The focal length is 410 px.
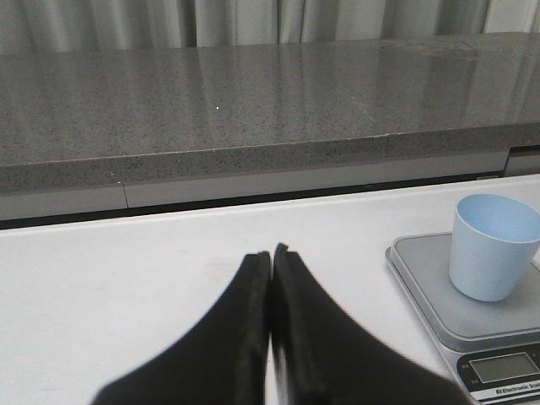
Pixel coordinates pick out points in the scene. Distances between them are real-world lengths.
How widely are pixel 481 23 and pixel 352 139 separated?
2.850ft

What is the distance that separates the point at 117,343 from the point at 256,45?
0.89m

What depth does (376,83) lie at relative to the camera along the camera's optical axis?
0.81 meters

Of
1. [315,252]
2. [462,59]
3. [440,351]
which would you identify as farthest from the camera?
[462,59]

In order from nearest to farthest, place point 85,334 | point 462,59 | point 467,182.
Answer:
point 85,334
point 467,182
point 462,59

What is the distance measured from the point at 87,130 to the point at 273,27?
0.64 meters

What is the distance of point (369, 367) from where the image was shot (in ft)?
0.21

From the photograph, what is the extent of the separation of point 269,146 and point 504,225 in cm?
29.9

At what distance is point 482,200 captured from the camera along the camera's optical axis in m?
0.41

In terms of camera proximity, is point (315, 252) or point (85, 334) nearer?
point (85, 334)

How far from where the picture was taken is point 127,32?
1052 mm

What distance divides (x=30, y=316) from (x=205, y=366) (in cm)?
45.7

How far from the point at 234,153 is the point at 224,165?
2.3 centimetres

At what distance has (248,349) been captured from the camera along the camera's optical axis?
0.233 ft

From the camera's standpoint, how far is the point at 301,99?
0.74 meters

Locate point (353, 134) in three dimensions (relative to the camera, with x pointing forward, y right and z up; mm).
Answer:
(601, 120, 71)

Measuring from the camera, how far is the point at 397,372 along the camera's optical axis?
0.06 meters

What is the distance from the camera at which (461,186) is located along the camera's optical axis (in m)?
0.66

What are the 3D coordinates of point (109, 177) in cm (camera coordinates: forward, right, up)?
(55.5, -21.5, 0.8)

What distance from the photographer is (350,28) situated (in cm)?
116.6

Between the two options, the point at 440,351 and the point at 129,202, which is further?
the point at 129,202

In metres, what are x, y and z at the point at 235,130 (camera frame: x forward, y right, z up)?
(0.616, -0.052, 0.080)

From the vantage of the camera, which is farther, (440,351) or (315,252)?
(315,252)
